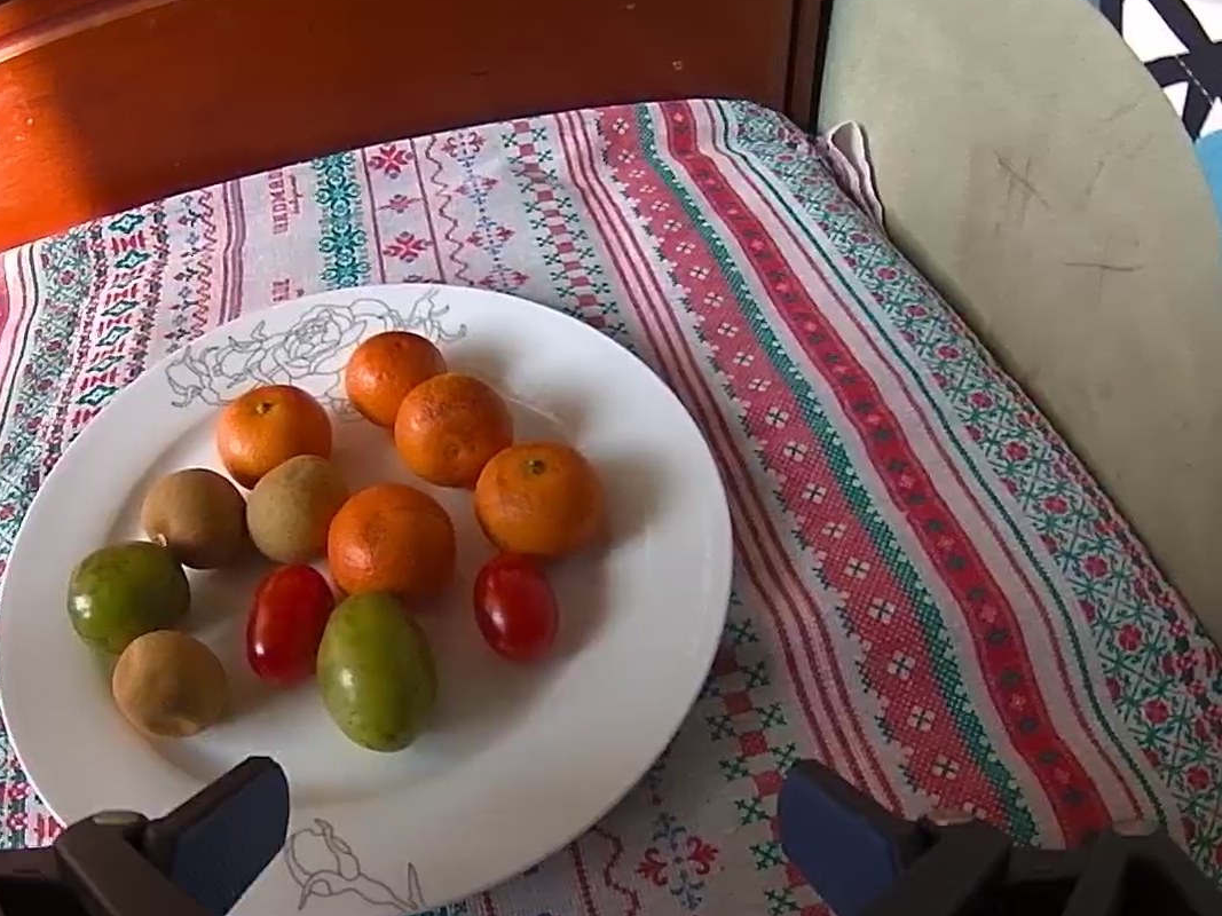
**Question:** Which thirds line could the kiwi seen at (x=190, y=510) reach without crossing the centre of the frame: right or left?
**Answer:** left

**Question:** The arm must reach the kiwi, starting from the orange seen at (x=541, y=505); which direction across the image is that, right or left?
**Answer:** left

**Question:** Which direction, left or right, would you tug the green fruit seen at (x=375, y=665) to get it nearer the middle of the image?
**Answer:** right

